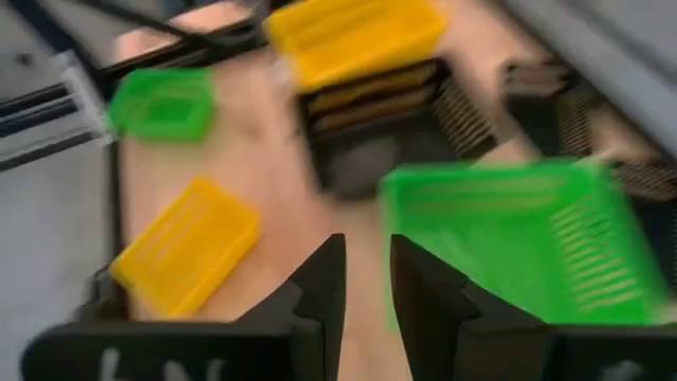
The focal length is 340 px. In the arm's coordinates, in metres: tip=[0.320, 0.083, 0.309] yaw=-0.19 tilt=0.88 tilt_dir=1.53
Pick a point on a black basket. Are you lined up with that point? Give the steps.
Black basket: at (388, 120)
Going straight down, the gripper lands at: (396, 343)
Error right in the image ≈ 0.011 m, after correcting for the viewing angle (in raw pixels, the point is left of the landing spot)
Error up in the image ≈ 0.199 m
Image right, in the arm's axes = (cos(yaw), sin(yaw)) = (cos(-0.19), sin(-0.19)) = (0.982, -0.189)
Image up, in the arm's axes = (-sin(yaw), cos(yaw)) = (0.189, 0.982)
Move = error right × image right + error up × image up = 0.011 × (0.982, -0.189) + 0.199 × (0.189, 0.982) = (0.048, 0.193) m
Target = tip + move = (0.320, 0.083) + (0.048, 0.193) = (0.368, 0.276) m
Distance to move = √(0.048² + 0.193²) = 0.199 m
Lined up (within 0.02 m)? 0.199 ≥ 0.02, so no
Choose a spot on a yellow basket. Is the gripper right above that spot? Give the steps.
Yellow basket: at (172, 268)
Going straight down, the gripper lands at: (396, 343)
Error right in the image ≈ -0.294 m
Error up in the image ≈ 0.094 m
Image right, in the arm's axes = (cos(yaw), sin(yaw)) = (cos(-0.19), sin(-0.19)) = (0.982, -0.189)
Image up, in the arm's axes = (-sin(yaw), cos(yaw)) = (0.189, 0.982)
Move = error right × image right + error up × image up = -0.294 × (0.982, -0.189) + 0.094 × (0.189, 0.982) = (-0.271, 0.148) m
Target = tip + move = (0.320, 0.083) + (-0.271, 0.148) = (0.049, 0.231) m
Distance to move = √((-0.271)² + 0.148²) = 0.309 m
Lined up (within 0.02 m)? 0.309 ≥ 0.02, so no
